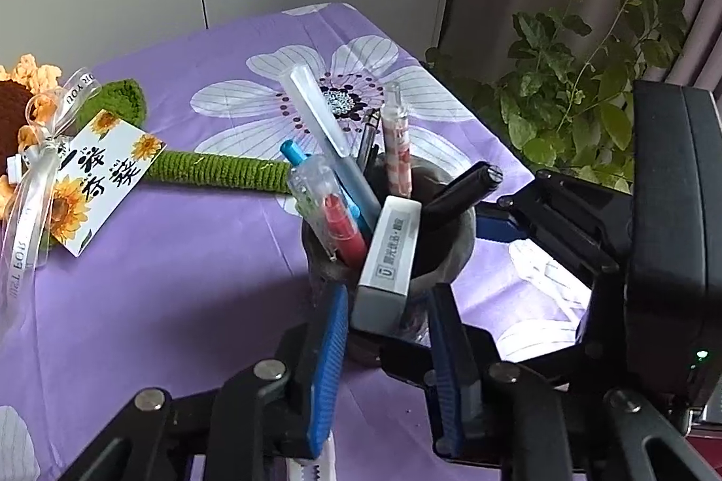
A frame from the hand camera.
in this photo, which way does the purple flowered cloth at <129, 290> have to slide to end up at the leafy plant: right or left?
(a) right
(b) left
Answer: (a) right
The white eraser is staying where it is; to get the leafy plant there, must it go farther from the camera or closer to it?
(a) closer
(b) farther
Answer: (a) closer
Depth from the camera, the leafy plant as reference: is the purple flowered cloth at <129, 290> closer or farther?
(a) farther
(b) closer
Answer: (b) closer
